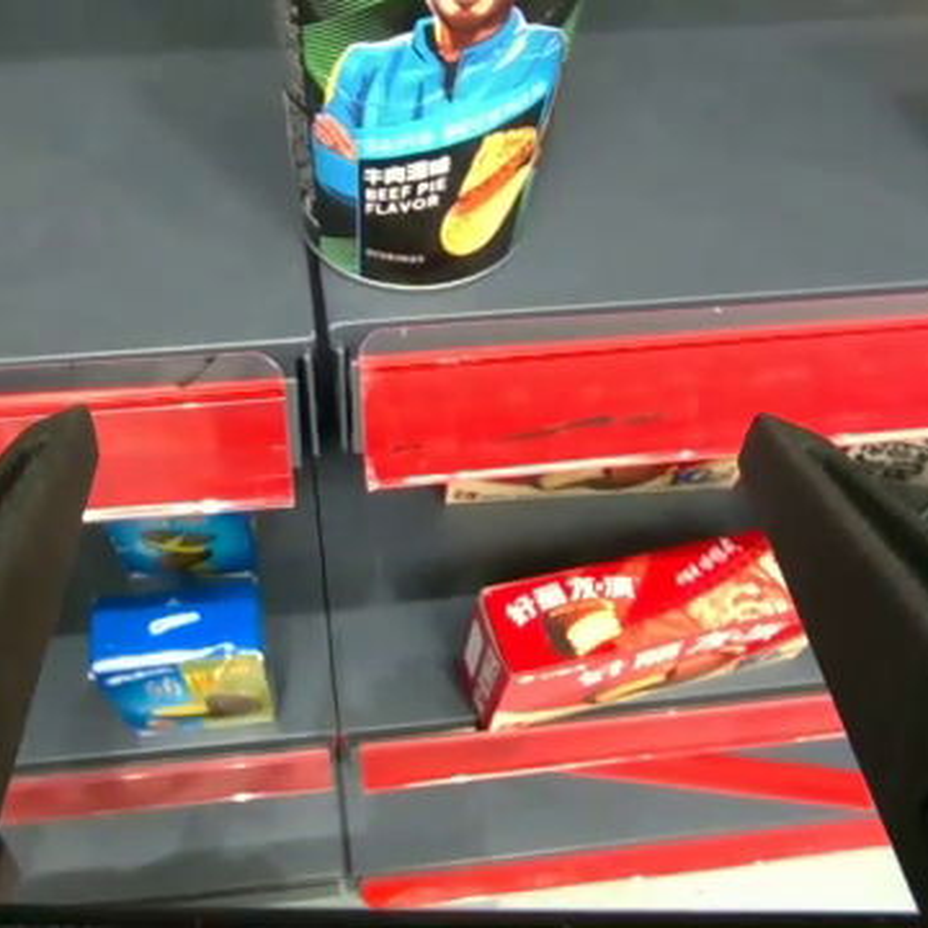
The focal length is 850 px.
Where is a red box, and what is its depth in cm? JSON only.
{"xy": [601, 632], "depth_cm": 46.3}
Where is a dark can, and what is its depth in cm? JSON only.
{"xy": [424, 76], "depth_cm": 17.8}
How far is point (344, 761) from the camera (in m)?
0.540
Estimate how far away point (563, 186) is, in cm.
24.6
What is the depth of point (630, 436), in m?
0.245
